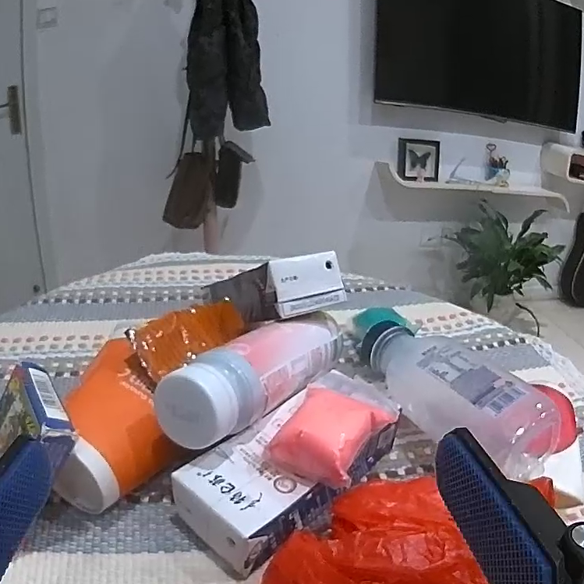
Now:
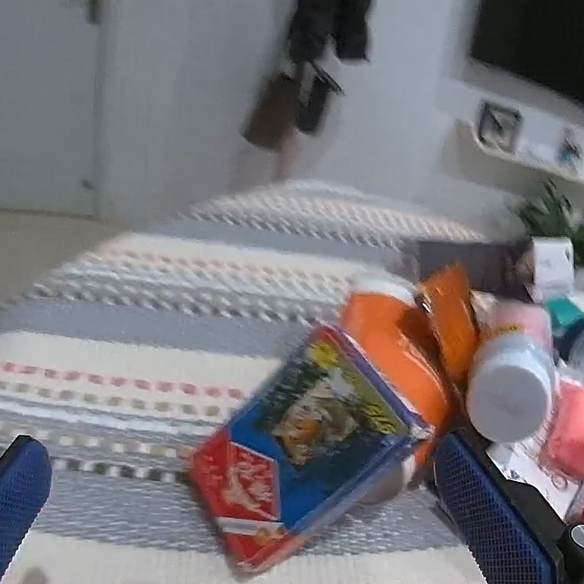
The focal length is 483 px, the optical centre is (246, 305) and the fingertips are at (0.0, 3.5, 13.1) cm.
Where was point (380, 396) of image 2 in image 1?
[31, 408]
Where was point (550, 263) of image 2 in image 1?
[300, 279]
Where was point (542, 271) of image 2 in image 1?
[287, 288]
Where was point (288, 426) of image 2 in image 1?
out of view
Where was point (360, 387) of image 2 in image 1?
[24, 404]
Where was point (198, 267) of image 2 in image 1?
[27, 343]
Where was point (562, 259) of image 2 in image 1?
[317, 271]
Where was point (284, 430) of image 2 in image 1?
out of view
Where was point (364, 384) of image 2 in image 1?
[26, 401]
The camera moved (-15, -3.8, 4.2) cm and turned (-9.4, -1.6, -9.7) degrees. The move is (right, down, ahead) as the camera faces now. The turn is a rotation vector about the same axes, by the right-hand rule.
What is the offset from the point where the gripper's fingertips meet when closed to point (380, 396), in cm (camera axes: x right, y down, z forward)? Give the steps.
Match in image 1: (31, 408)
Lens distortion: too large to triangulate
Depth by eye: about 16.2 cm
Right of the camera: about 4.7 cm
Down from the camera: about 3.2 cm
Offset = (right, down, depth) - fingertips = (4.7, 3.2, 16.2) - (0.0, 3.5, 13.1) = (4.7, -0.3, 3.1) cm
If I closed now, would that point be between the fingertips? no
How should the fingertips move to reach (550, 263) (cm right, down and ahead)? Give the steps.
Match in image 1: (300, 279)
Lens distortion: too large to triangulate
Depth by eye: about 26.5 cm
Right of the camera: about 19.6 cm
Down from the camera: about -2.7 cm
Offset = (right, down, depth) - fingertips = (19.6, -2.7, 26.5) - (0.0, 3.5, 13.1) = (19.6, -6.2, 13.4) cm
If I closed now, would that point be between the fingertips? no
